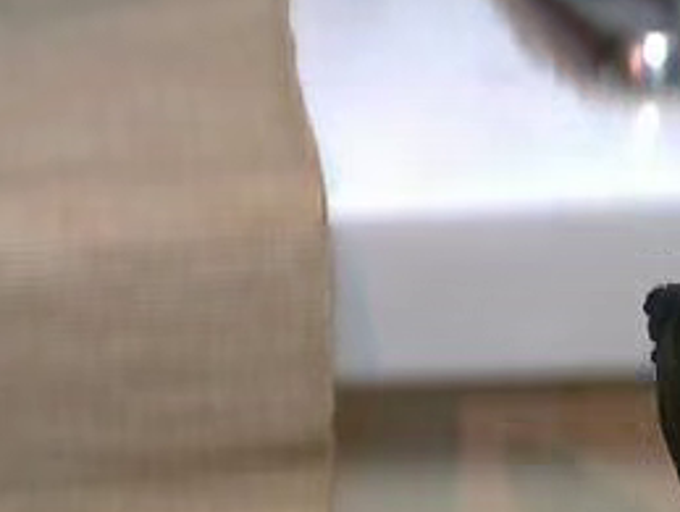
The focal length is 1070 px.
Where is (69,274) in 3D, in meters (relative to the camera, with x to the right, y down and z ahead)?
(-0.044, 0.003, 0.171)

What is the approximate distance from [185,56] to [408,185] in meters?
0.09

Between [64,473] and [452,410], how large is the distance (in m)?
0.08

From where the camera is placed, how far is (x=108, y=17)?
0.917 feet

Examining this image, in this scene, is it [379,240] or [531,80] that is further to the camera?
[531,80]

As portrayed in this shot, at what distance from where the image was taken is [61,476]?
7.25 inches

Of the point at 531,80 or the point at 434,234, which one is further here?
the point at 531,80

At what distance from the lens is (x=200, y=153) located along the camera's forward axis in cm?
19.4

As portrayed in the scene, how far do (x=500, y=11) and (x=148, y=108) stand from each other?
101mm

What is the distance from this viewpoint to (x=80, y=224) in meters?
0.17

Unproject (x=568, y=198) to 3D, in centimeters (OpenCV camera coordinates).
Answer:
(3.8, -1.0, 18.5)

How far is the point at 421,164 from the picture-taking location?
193 millimetres

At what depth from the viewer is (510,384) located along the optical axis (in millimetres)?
211

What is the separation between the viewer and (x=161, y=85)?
0.750 feet

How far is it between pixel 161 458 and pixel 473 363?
0.06 meters

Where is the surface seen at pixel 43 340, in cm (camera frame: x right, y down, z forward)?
(-4.9, 1.4, 17.3)

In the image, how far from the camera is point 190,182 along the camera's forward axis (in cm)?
18.2

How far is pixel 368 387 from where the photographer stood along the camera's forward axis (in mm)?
198

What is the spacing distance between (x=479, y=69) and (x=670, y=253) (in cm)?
6.6
